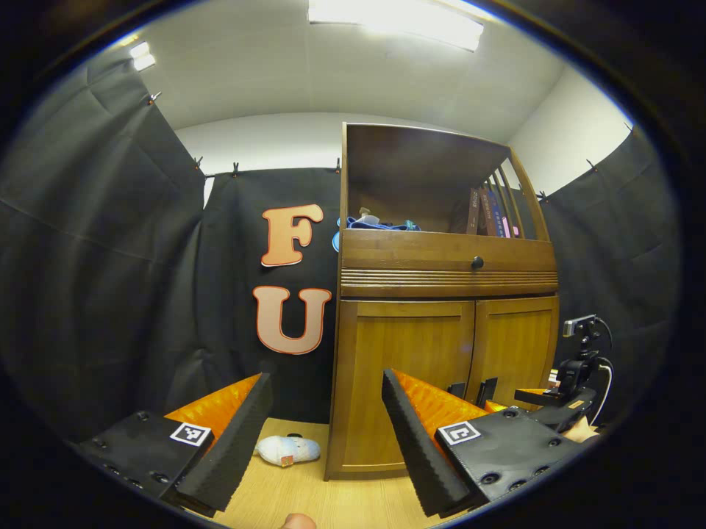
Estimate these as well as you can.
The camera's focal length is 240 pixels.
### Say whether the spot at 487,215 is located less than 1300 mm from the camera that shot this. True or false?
true

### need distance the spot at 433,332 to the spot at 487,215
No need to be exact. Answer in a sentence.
The distance separating the spot at 433,332 and the spot at 487,215 is roughly 540 mm.

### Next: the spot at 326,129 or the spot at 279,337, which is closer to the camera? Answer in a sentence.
In the comparison between the spot at 326,129 and the spot at 279,337, the closer to the camera is the spot at 279,337.

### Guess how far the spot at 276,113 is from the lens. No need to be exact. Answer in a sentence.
The depth of the spot at 276,113 is 2132 mm.

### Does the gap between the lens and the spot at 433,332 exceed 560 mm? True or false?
false

